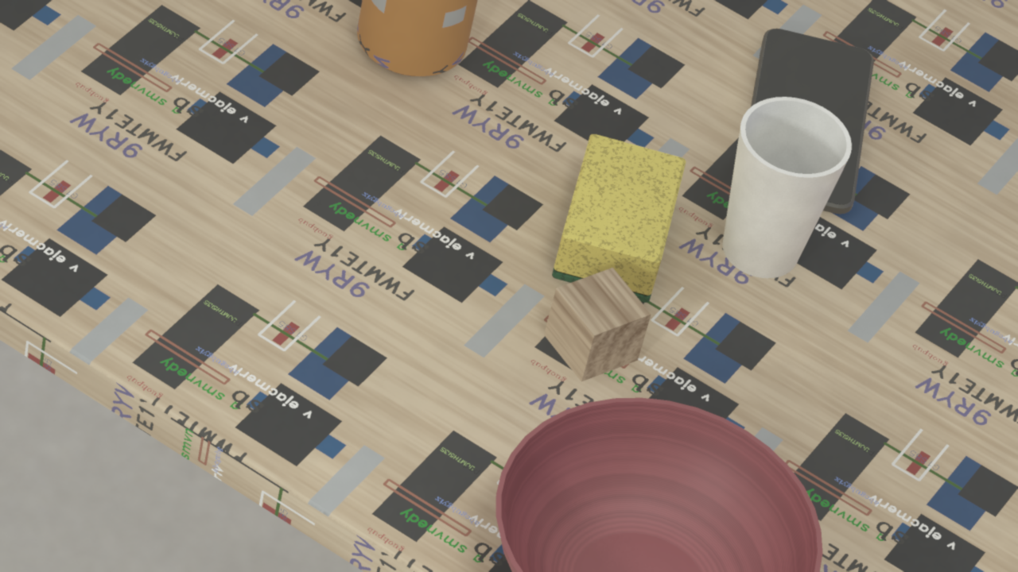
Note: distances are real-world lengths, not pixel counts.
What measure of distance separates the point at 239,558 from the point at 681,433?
3.829 feet

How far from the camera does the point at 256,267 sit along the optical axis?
7.426ft

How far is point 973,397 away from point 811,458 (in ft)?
0.403

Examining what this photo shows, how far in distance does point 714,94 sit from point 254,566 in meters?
0.981

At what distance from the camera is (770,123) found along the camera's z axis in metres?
2.304

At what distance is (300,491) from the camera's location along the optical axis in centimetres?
214.9

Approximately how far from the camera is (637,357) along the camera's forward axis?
7.420 ft

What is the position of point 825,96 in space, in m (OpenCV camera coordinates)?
(0.206, -0.123, 2.442)

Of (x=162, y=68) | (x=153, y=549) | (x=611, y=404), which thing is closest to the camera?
(x=611, y=404)

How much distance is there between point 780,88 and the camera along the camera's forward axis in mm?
2439

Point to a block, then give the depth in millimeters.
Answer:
(596,324), 2221 millimeters

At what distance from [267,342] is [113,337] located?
0.091 metres

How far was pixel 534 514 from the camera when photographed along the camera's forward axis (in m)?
2.137

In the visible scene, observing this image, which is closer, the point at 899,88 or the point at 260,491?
the point at 260,491

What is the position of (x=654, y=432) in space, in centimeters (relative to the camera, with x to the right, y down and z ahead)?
(8.4, 8.5, 217.0)

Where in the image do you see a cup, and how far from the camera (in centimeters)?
(781,183), 225.8 centimeters

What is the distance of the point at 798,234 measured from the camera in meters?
2.300

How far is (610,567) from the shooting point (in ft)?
7.035

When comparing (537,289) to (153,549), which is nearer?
(537,289)
